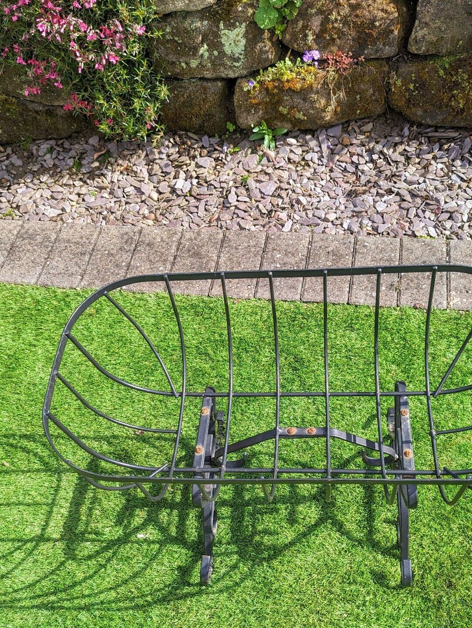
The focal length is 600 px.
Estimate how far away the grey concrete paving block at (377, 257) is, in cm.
322.7
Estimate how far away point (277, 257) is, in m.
3.295
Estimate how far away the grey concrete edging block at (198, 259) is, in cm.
336.5
